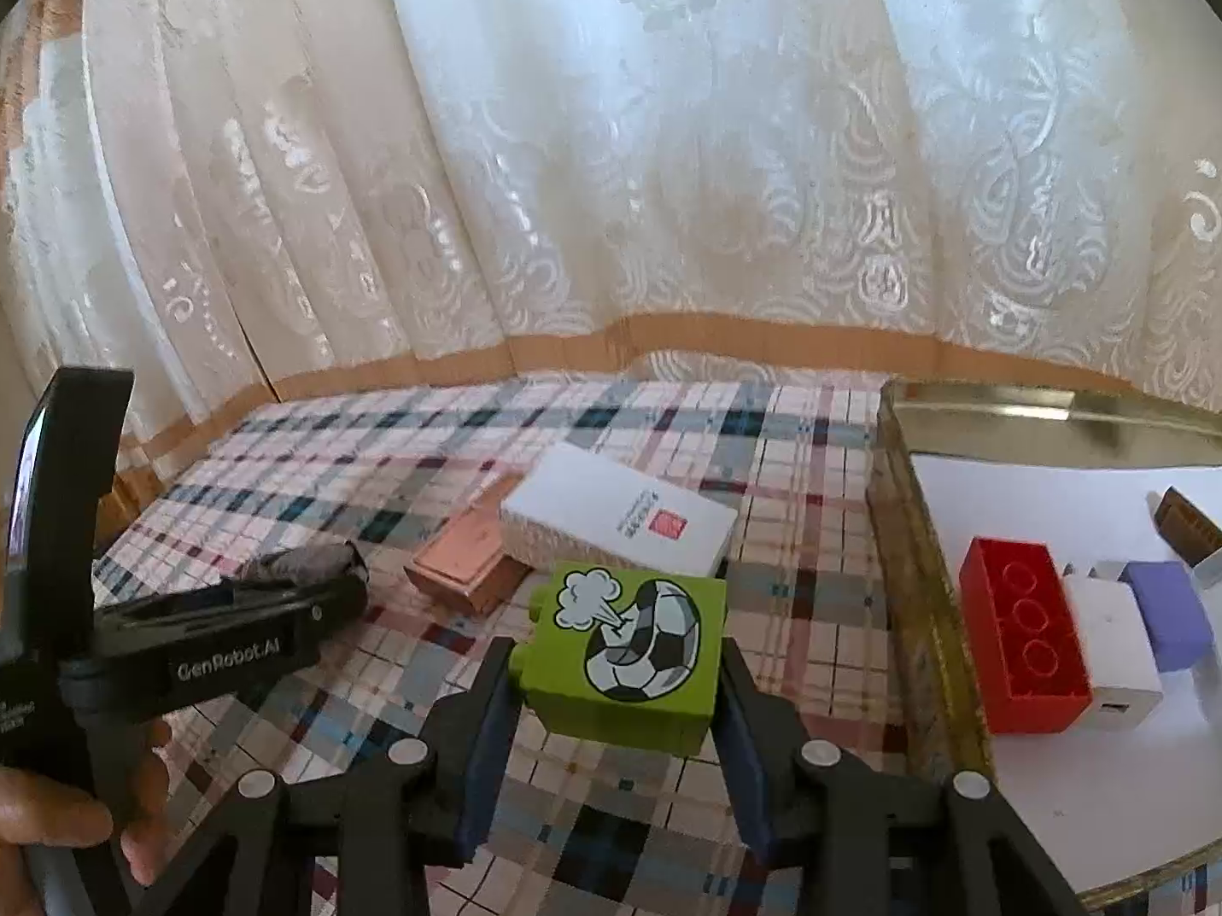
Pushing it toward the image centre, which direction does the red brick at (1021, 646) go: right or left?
left
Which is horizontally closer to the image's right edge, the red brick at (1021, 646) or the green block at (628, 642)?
the red brick
